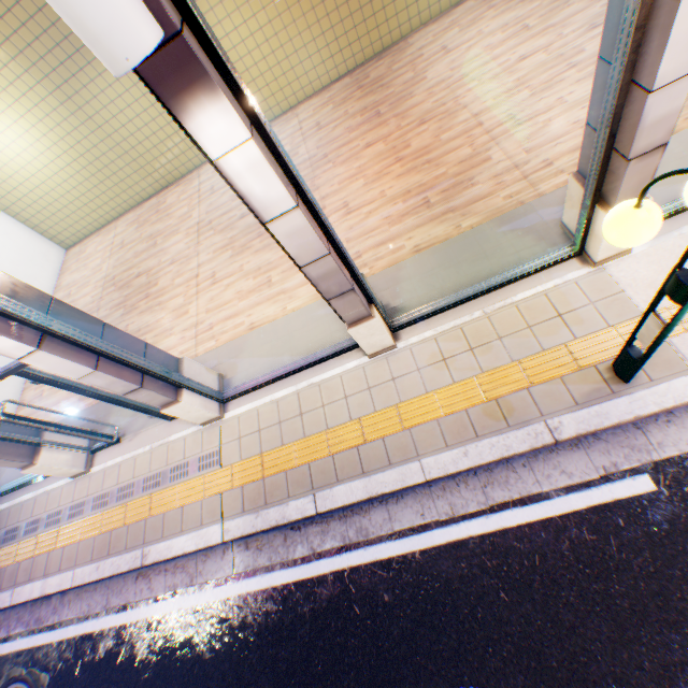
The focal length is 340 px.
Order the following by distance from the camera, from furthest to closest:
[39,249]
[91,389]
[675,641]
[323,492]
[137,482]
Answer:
[39,249] → [137,482] → [91,389] → [323,492] → [675,641]

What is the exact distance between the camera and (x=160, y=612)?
4.61 m

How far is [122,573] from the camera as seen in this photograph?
5.05 meters

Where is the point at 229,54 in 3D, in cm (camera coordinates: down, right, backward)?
(-636, -251, -755)

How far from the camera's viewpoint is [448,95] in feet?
21.3

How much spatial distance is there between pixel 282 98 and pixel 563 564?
10279 millimetres

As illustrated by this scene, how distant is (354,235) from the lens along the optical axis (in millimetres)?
5906

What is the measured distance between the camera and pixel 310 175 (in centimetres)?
719

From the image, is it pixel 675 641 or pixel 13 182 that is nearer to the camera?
pixel 675 641

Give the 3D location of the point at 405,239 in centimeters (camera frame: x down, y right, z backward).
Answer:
(-165, 97, -541)

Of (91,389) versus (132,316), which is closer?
(91,389)

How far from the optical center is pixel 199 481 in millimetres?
5004

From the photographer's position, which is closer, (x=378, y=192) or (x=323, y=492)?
(x=323, y=492)

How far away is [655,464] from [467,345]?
6.81 ft

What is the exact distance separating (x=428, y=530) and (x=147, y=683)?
4.04 metres

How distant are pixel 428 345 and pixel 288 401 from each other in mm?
2125

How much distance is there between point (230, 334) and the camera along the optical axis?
609 cm

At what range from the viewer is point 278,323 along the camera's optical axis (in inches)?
226

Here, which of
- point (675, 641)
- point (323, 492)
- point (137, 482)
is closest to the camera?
point (675, 641)

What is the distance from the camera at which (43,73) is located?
7.18 meters

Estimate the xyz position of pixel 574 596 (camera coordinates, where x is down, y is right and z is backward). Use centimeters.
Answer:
(227, 208, -310)

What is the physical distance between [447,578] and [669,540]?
198cm

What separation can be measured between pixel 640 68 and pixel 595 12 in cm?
551
